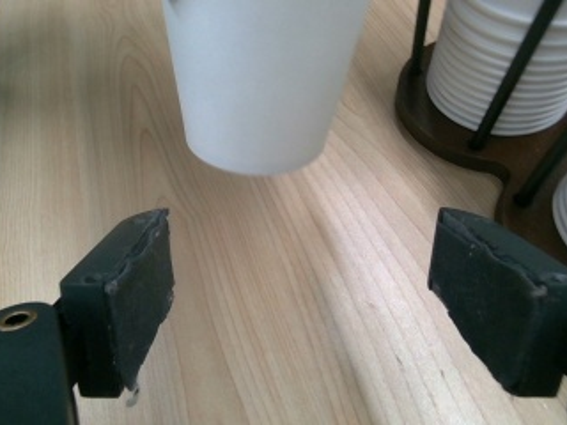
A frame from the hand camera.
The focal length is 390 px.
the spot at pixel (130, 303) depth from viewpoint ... 7.1 centimeters
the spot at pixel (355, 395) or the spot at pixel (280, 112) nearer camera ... the spot at pixel (280, 112)
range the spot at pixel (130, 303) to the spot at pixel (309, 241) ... 13.3 centimeters
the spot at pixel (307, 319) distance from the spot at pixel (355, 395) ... 3.7 centimeters
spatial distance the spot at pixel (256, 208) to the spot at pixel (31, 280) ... 12.6 centimeters
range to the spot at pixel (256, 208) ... 21.1 centimeters
